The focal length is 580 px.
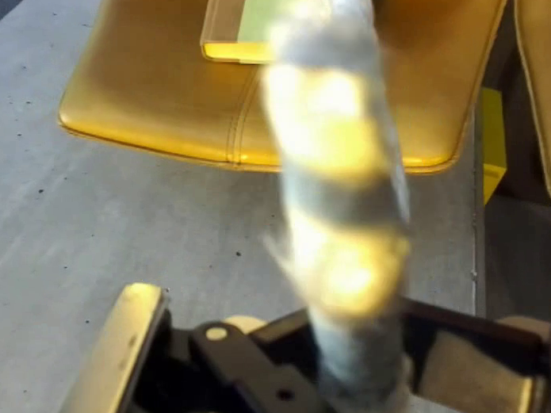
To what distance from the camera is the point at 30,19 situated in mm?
866

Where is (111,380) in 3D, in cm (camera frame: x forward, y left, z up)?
(10.2, 3.0, -3.1)

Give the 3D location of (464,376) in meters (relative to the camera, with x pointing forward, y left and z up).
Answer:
(0.136, -0.044, -0.040)

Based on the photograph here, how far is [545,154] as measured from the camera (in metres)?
0.48

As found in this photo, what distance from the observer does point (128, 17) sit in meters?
0.59

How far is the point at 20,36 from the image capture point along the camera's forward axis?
835mm

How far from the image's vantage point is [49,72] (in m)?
0.78

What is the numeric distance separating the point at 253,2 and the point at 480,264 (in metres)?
0.36

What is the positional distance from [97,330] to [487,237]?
47.20 inches

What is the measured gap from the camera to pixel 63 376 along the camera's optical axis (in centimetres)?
49.0

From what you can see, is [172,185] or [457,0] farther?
[172,185]

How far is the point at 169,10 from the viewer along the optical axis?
1.924 feet

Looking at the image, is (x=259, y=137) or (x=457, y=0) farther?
(x=457, y=0)

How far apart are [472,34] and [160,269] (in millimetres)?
363

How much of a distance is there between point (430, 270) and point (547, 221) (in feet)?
3.56

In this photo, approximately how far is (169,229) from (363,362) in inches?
19.82

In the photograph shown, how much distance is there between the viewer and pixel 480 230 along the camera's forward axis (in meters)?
0.66

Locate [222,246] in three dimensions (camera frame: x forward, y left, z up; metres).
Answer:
(0.608, 0.056, -0.043)

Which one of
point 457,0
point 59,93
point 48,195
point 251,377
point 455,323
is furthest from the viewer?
point 59,93

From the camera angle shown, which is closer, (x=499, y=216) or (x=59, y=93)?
(x=59, y=93)

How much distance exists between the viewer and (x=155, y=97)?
522 millimetres

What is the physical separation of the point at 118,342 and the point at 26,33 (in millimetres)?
844

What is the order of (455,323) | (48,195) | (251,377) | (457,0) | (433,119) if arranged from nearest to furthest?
(251,377)
(455,323)
(433,119)
(457,0)
(48,195)
